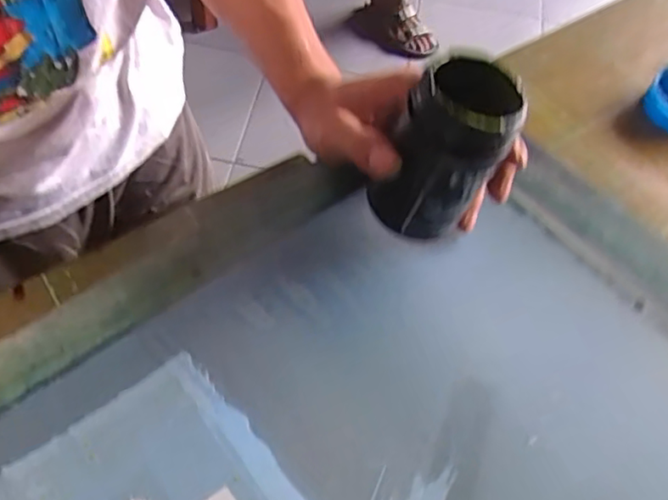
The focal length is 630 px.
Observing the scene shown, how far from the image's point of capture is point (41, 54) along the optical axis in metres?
0.344

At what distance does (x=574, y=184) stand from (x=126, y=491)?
1.074 ft

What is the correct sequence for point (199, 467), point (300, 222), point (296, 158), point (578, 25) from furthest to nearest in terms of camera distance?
point (578, 25) > point (296, 158) > point (300, 222) > point (199, 467)

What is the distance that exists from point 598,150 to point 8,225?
49.3 cm

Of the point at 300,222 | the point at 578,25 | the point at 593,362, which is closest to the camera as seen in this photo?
the point at 593,362

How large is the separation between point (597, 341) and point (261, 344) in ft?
0.630

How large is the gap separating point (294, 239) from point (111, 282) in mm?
113

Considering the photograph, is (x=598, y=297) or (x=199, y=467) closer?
(x=199, y=467)

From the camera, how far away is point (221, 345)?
0.352 m

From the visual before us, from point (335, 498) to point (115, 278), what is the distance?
0.598ft

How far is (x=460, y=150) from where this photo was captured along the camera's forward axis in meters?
0.303

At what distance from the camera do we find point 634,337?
36.4cm

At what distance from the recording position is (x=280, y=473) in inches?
12.27

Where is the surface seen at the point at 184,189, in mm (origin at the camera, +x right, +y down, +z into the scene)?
(-155, -63, 649)

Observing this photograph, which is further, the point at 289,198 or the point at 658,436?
the point at 289,198

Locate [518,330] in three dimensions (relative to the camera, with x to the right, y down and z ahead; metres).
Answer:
(0.107, 0.047, 0.362)

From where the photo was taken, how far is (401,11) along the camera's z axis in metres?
1.808

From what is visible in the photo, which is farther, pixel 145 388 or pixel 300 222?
pixel 300 222

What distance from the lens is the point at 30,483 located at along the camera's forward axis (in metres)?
0.306

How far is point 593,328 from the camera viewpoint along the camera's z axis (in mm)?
366

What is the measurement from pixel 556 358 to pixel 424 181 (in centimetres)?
12.7

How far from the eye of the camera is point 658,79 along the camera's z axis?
51.5cm

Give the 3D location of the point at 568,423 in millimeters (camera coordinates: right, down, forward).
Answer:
(124, 92, 332)
